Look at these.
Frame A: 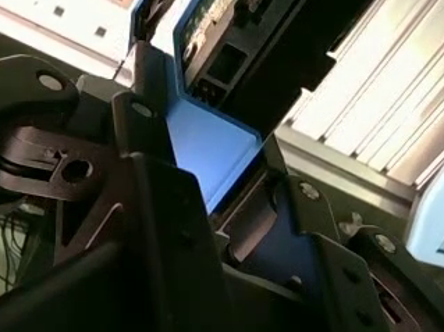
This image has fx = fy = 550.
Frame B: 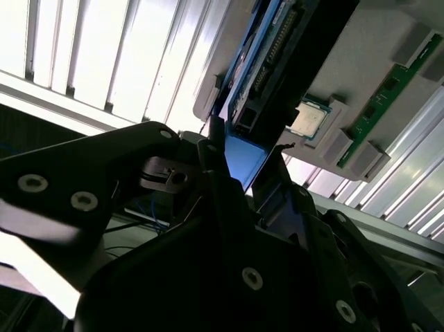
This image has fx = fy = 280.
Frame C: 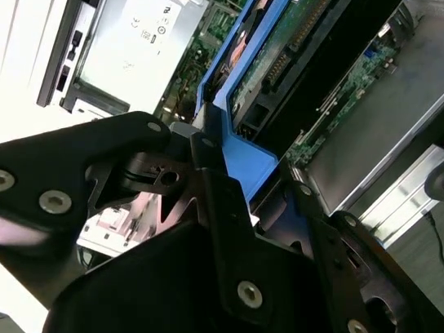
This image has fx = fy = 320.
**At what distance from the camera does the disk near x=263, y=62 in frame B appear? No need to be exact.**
111 mm

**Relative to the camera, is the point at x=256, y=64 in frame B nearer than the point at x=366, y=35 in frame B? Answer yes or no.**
yes

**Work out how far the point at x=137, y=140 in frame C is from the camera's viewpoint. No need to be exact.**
97 mm

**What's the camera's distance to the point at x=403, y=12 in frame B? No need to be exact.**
226 mm

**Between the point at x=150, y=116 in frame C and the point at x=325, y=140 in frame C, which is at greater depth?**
the point at x=325, y=140 in frame C

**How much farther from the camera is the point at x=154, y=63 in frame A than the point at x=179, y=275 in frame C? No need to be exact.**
77 mm

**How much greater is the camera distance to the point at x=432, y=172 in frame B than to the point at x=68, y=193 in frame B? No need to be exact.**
247 mm

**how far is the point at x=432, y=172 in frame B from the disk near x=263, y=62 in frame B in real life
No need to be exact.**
307 mm

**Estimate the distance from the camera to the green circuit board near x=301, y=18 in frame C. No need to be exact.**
119 mm

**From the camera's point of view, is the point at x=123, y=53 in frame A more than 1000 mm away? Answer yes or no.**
no

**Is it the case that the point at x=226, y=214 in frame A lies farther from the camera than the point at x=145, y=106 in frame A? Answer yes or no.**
yes

